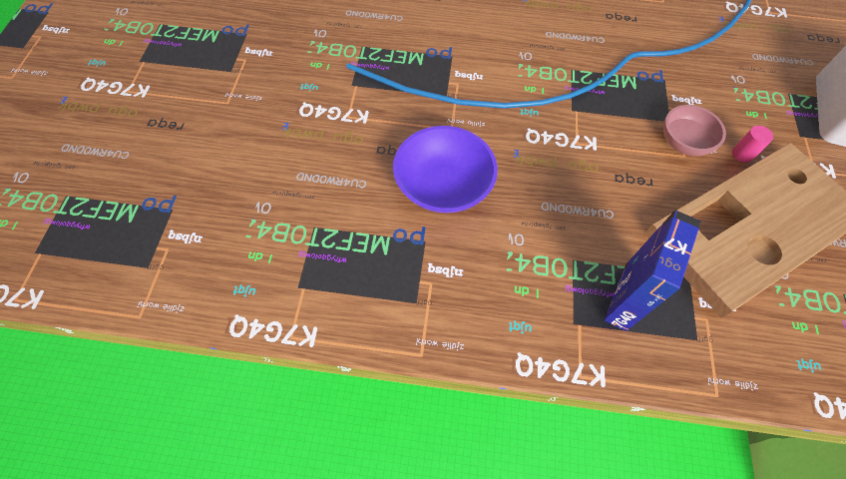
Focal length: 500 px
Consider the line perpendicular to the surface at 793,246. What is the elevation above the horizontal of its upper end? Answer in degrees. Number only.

90

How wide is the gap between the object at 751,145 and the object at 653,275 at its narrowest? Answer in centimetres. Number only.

15.2

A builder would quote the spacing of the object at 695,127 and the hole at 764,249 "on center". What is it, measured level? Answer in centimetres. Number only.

12.2

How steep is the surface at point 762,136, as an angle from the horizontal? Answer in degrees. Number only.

1

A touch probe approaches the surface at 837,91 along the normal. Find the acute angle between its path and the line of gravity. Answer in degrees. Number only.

90

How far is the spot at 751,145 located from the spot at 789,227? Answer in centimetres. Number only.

7.7

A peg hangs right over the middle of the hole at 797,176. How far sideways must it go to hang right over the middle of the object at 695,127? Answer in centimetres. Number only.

8.8

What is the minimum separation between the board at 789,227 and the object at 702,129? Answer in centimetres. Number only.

2.8

